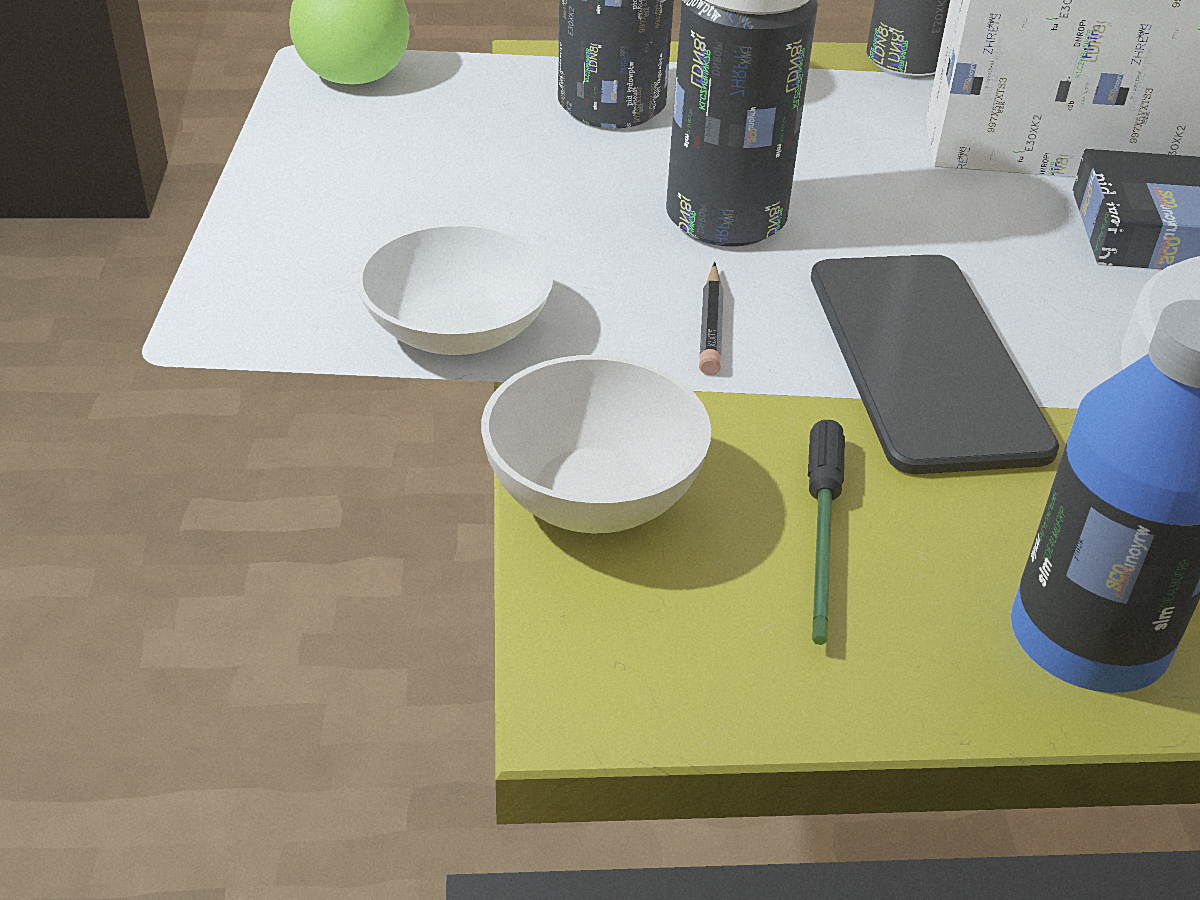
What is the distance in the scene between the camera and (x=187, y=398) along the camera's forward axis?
6.569ft

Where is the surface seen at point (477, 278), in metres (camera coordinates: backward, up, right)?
(-0.683, 0.083, -0.059)

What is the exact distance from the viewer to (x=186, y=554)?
69.76 inches

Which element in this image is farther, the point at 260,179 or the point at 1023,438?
the point at 260,179

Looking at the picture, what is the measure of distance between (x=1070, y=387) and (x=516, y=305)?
258 mm

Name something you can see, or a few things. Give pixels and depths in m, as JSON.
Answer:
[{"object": "bowl", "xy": [595, 441], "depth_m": 0.598}, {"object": "phone", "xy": [930, 366], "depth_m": 0.642}]

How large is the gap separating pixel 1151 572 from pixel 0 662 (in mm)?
1466

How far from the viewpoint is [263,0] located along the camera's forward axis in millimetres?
3010

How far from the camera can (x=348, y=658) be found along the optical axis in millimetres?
1654

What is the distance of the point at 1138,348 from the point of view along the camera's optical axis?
634mm

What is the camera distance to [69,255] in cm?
226.1

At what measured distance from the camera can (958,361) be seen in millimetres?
646

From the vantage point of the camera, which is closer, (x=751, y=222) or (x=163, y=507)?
(x=751, y=222)

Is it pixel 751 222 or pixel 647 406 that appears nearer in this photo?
pixel 647 406

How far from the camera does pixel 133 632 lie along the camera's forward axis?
1.673 metres

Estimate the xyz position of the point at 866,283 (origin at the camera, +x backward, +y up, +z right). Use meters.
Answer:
(-0.691, 0.081, 0.130)

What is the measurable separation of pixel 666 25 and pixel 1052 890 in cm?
57.7

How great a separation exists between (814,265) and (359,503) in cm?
123.5
